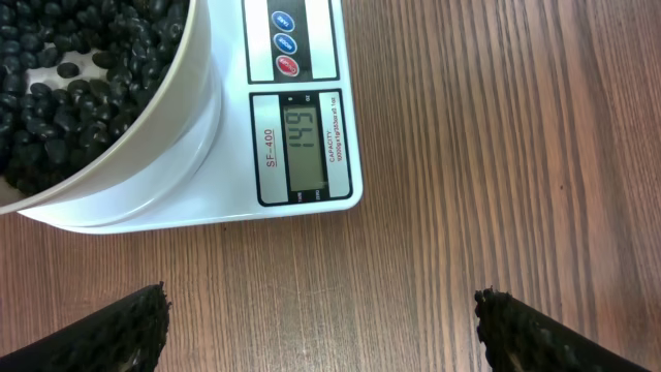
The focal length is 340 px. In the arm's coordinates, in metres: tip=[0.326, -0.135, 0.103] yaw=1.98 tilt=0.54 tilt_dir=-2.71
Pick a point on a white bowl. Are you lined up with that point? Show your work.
White bowl: pixel (161, 123)
Going straight down, the gripper lands at: (332, 255)
Gap right in the picture: about -0.062 m
Gap up in the picture: about 0.058 m
Picture right, in the arm's axes = (cos(yaw), sin(yaw)) = (cos(1.98), sin(1.98)) = (-0.398, 0.917)
Picture up, in the arm's axes = (-sin(yaw), cos(yaw)) = (-0.917, -0.398)
Move = gap right * picture right + gap up * picture up = -0.062 * (-0.398, 0.917) + 0.058 * (-0.917, -0.398) = (-0.029, -0.080) m
Goal = tip + move = (0.326, -0.135) + (-0.029, -0.080) = (0.297, -0.215) m
Distance to move = sqrt((-0.029)^2 + (-0.080)^2) = 0.085 m
Lined up (within 0.02 m)? 0.085 >= 0.02, so no
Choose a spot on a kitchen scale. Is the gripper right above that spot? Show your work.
Kitchen scale: pixel (262, 161)
Going straight down, the gripper lands at: (332, 255)
Gap right in the picture: about -0.041 m
Gap up in the picture: about 0.057 m
Picture right, in the arm's axes = (cos(yaw), sin(yaw)) = (cos(1.98), sin(1.98)) = (-0.398, 0.917)
Picture up, in the arm's axes = (-sin(yaw), cos(yaw)) = (-0.917, -0.398)
Move = gap right * picture right + gap up * picture up = -0.041 * (-0.398, 0.917) + 0.057 * (-0.917, -0.398) = (-0.036, -0.060) m
Goal = tip + move = (0.326, -0.135) + (-0.036, -0.060) = (0.290, -0.195) m
Distance to move = sqrt((-0.036)^2 + (-0.060)^2) = 0.070 m
Lined up (within 0.02 m)? 0.070 >= 0.02, so no
